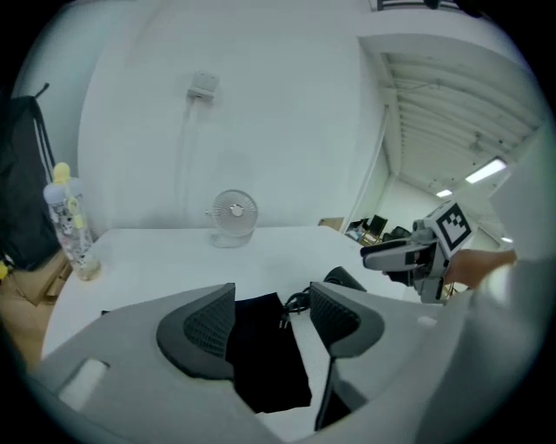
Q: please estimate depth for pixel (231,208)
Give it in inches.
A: 14.7 in from the camera.
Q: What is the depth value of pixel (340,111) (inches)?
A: About 27.5 in.
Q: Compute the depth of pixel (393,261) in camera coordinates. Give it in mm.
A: I'd say 152 mm.
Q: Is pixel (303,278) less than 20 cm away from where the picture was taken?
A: no
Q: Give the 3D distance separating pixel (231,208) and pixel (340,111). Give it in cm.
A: I get 97.6 cm.
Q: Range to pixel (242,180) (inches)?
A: It's about 21.2 in away.
